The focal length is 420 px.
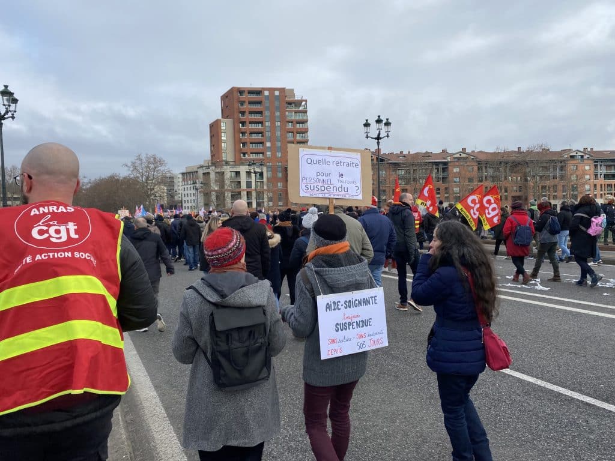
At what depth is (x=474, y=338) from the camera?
2.74 metres

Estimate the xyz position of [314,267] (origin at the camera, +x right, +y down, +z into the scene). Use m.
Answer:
(0.05, 0.24, 2.73)

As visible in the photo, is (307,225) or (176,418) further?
(307,225)

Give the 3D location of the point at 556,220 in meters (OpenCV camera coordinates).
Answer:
(5.72, -0.23, 9.60)

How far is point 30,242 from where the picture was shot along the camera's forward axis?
1.60m

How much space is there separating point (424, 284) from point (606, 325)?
494cm

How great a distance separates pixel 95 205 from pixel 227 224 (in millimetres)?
79120

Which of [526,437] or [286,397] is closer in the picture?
[526,437]

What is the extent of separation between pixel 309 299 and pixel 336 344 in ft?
1.13

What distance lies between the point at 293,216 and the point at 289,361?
9.60m

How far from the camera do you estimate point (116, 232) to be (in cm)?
184

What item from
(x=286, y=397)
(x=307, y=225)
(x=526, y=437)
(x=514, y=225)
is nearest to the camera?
(x=526, y=437)

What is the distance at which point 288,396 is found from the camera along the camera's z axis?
4129 mm

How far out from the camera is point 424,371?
181 inches

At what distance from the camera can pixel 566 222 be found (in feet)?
37.6

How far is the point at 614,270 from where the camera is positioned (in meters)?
11.2

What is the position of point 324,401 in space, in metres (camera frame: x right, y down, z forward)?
(0.11, 1.11, 2.71)

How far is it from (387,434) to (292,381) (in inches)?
55.3

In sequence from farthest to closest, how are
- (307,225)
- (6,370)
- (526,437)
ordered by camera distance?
(307,225) > (526,437) > (6,370)

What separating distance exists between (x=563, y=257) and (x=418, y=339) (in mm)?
10870

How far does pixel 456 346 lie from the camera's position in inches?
106

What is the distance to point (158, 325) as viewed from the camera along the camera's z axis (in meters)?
6.78

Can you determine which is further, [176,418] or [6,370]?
[176,418]
